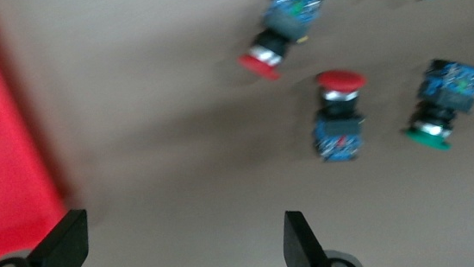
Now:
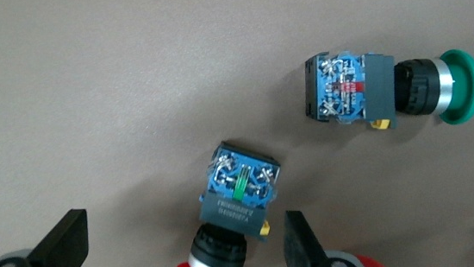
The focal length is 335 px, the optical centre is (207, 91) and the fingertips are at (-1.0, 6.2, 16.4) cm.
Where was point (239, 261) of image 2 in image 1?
[282, 55]
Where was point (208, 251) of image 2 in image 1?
[265, 45]
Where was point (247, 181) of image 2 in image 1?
[302, 4]
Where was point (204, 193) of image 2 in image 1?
[270, 9]
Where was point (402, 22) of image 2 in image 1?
out of view
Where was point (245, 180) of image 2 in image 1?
[300, 4]
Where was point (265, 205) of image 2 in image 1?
[308, 23]
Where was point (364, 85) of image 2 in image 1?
out of view
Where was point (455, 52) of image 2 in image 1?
out of view
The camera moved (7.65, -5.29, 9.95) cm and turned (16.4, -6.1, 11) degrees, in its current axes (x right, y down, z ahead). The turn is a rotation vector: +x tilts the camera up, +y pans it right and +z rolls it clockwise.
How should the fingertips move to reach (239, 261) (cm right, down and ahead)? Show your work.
In image 1: (282, 55)
Lens distortion: small
Without the rotation = (282, 55) rotated by (-16.4, 6.1, -11) degrees = (322, 134)
Parallax in y = 134 − 261 = -127 px
Pixels from centre = 134 − 91 = 43 px
Depth = (focal length × move down − pixels from centre × move ahead) / parallax = (335 × (-5.29) − 43 × 9.95) / (-127) = (-1772.15 − 427.85) / (-127) = -2200 / (-127) = 17.3 cm
Right of the camera = (x − centre x) × depth / focal length = (239 − 207) × 17.3 / 335 = 1.7 cm
Down from the camera = (y − centre y) × depth / focal length = (261 − 91) × 17.3 / 335 = 8.8 cm
Offset = (right, down, depth) − fingertips = (1.7, 8.8, 17.3) − (-1.0, 6.2, 16.4) = (2.7, 2.6, 0.9) cm
If I closed now, would that point be between the fingertips? no
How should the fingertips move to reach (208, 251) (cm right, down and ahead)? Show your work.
In image 1: (265, 45)
Lens distortion: small
Without the rotation = (265, 45) rotated by (-16.4, 6.1, -11) degrees = (302, 127)
Parallax in y = 127 − 251 = -124 px
Pixels from centre = 127 − 91 = 36 px
Depth = (focal length × move down − pixels from centre × move ahead) / parallax = (335 × (-5.29) − 36 × 9.95) / (-124) = (-1772.15 − 358.2) / (-124) = -2130.35 / (-124) = 17.2 cm
Right of the camera = (x − centre x) × depth / focal length = (208 − 207) × 17.2 / 335 = 0.1 cm
Down from the camera = (y − centre y) × depth / focal length = (251 − 91) × 17.2 / 335 = 8.2 cm
Offset = (right, down, depth) − fingertips = (0.1, 8.2, 17.2) − (-1.0, 6.2, 16.4) = (1.1, 2.0, 0.8) cm
If I closed now, would that point be between the fingertips? no
